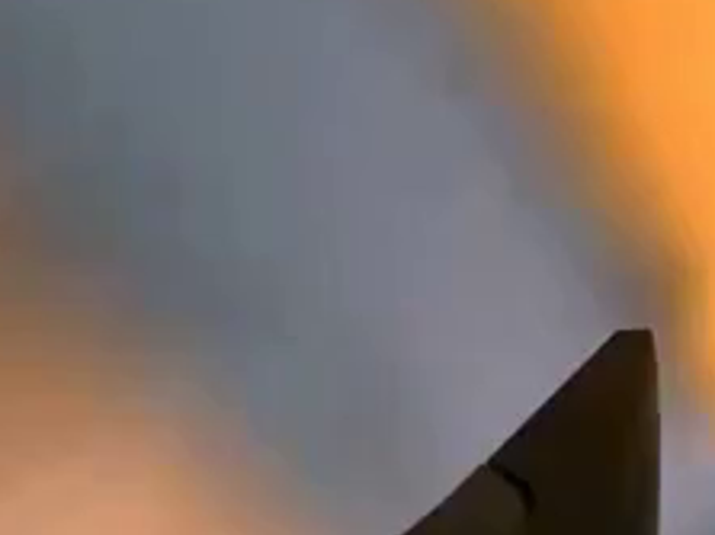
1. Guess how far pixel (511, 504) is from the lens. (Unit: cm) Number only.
7.0
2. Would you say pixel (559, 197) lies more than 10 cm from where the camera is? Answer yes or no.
Yes.
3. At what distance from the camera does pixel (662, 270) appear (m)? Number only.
0.157
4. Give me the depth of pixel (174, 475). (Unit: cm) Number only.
13.1
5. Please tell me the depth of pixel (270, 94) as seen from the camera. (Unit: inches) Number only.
4.5
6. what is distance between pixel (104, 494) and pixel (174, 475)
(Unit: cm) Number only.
0.8
